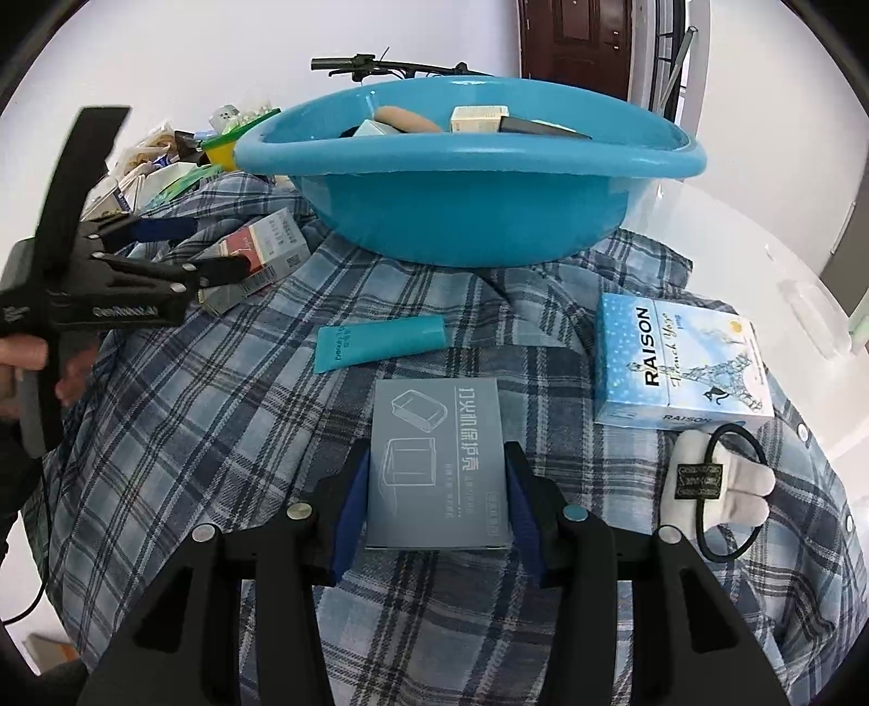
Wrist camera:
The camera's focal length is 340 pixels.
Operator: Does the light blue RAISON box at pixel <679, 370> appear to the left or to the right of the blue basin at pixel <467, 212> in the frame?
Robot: right
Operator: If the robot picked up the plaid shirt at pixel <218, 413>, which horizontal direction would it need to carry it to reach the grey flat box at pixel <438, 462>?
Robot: right
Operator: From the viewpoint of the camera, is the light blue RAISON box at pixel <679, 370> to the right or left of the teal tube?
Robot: right
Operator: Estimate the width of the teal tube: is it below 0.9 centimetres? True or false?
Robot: false
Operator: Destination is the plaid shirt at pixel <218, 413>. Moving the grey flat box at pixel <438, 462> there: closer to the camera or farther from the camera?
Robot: farther
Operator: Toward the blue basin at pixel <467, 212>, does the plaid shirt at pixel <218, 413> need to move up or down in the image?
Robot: up
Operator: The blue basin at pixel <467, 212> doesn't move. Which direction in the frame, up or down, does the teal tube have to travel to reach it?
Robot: up
